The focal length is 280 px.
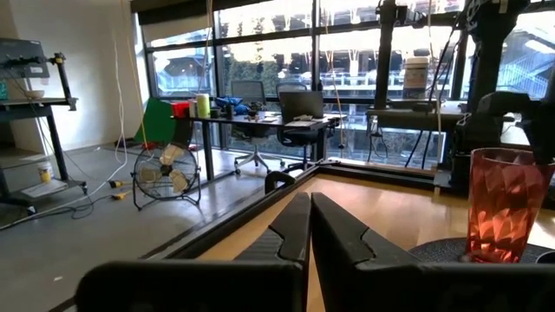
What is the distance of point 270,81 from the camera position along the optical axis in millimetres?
3718

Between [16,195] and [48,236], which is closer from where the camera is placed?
[48,236]

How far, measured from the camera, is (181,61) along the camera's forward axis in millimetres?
4090

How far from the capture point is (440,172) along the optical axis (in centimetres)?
72.8

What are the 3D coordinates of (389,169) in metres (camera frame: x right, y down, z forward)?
(0.307, 0.031, 0.782)

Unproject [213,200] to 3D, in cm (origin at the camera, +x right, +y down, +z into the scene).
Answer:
(-59.4, 37.9, 252.1)

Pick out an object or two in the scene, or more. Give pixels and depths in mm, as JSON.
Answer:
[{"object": "fan", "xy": [165, 173], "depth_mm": 2355}]

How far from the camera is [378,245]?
2.55 inches

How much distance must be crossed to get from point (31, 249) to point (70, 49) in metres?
2.886

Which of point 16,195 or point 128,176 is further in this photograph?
point 128,176

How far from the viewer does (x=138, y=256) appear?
1710mm

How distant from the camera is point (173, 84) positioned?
4.235 m

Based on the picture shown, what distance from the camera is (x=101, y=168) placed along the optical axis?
10.848ft

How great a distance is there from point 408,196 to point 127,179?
118.64 inches

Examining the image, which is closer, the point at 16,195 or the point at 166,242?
the point at 166,242

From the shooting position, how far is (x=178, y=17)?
12.603 ft

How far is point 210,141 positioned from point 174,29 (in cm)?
211.6

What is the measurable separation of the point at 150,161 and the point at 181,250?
2245 millimetres
